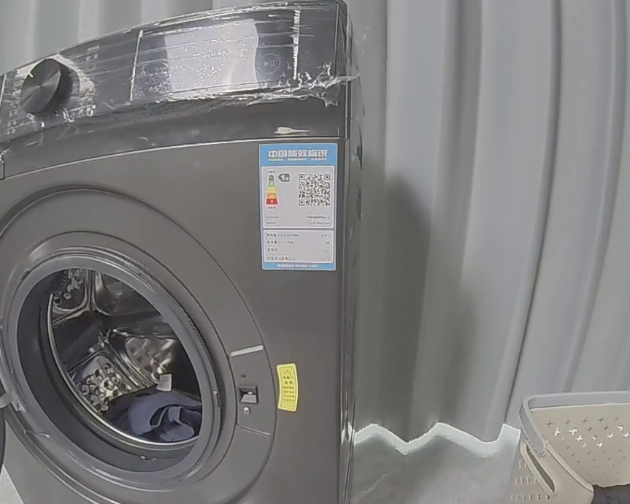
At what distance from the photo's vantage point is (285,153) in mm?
335

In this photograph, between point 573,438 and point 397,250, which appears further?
point 397,250

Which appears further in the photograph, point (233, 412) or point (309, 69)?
point (233, 412)

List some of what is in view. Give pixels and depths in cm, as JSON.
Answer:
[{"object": "drum", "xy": [150, 356], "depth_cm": 78.0}, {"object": "grey washing machine", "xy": [201, 288], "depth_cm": 37.7}]

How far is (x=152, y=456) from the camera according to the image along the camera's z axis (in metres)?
0.492

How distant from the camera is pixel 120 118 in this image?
347 mm

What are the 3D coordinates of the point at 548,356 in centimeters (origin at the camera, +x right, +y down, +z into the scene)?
(62.8, 25.4, 87.7)

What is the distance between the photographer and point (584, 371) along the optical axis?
0.892 metres

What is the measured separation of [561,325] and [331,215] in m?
0.831

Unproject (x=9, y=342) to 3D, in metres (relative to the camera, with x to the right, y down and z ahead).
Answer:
(-0.421, 0.097, 0.432)

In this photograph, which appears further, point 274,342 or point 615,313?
point 615,313

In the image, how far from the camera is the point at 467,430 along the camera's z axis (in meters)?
0.955

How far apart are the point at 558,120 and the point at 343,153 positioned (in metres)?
0.787

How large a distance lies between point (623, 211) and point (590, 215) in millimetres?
149

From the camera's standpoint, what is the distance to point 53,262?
1.295 ft

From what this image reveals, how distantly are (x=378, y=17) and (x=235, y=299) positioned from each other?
78.6 cm

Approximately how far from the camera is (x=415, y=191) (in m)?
0.866

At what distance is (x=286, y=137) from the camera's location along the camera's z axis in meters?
0.333
